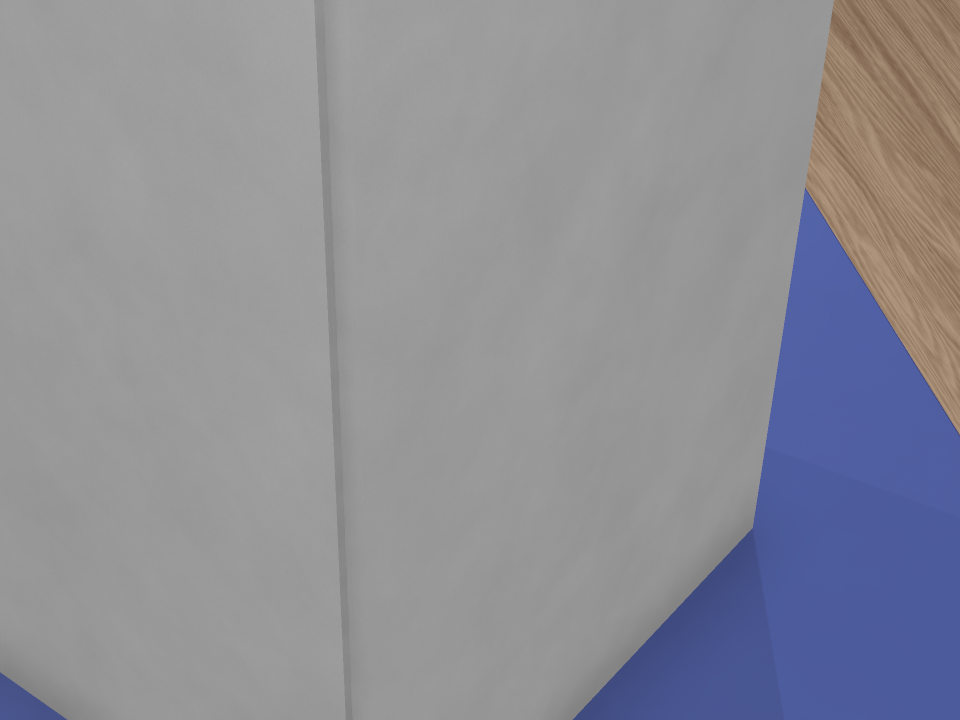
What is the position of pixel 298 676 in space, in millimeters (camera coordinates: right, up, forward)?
(-65, -113, 681)

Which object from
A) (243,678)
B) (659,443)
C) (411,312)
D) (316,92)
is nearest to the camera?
(316,92)

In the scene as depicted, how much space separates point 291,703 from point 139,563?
0.079 m

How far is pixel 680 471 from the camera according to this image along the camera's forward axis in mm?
818

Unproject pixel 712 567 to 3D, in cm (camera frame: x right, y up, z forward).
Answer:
(11.1, -9.9, 90.5)

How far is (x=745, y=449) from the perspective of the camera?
87.4 cm

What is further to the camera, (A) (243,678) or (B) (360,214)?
(A) (243,678)

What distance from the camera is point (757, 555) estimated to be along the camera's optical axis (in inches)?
36.03

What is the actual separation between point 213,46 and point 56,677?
38.1cm

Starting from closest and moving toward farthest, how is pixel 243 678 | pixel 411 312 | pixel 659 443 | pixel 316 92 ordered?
pixel 316 92, pixel 411 312, pixel 243 678, pixel 659 443

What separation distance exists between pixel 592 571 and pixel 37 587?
0.228 m

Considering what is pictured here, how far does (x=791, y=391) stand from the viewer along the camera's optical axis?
1008 mm

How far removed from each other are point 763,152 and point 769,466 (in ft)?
0.841

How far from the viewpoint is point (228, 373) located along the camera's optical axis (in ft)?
1.992

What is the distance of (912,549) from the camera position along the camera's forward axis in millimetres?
920

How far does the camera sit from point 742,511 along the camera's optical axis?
35.70 inches

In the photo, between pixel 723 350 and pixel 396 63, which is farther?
pixel 723 350

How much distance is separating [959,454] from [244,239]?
1.714 feet

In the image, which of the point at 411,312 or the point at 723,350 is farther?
the point at 723,350

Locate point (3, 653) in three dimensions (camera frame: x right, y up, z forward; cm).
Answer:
(-21.0, -12.9, 83.8)

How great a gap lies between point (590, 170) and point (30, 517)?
274mm

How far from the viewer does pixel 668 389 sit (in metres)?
0.770

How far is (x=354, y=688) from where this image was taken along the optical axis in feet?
2.190
